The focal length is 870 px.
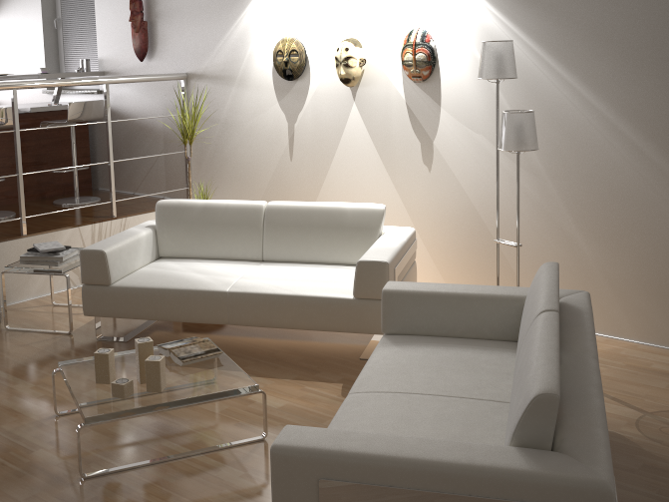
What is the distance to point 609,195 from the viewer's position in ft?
15.9

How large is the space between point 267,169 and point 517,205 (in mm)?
2411

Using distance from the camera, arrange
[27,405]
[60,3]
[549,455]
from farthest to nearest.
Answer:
[60,3]
[27,405]
[549,455]

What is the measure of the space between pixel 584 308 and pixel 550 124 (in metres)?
1.69

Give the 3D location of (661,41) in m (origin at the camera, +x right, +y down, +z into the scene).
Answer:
(1.69, -1.09, 4.51)

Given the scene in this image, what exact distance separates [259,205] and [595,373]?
279 centimetres

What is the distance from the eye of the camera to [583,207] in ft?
16.3

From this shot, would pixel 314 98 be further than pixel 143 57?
No

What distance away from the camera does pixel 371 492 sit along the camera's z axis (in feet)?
7.83

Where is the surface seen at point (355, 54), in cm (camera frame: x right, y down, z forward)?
(14, -129, 565)

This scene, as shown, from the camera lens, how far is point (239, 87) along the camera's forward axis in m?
6.49

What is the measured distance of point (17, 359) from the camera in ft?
15.9

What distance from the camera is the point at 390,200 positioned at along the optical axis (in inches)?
229

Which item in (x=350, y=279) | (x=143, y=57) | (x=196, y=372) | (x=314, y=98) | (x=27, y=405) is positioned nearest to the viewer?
(x=196, y=372)

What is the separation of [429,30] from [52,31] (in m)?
4.31

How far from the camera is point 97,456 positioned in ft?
12.1

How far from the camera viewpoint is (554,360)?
2580 millimetres

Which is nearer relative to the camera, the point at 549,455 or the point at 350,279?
the point at 549,455

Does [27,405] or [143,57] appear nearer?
[27,405]

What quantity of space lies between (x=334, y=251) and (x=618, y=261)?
1582 mm

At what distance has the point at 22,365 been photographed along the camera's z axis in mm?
4752

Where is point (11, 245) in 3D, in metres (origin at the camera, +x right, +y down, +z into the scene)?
(-2.18, -0.04, 5.84)

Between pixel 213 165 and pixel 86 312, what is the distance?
2.18 m
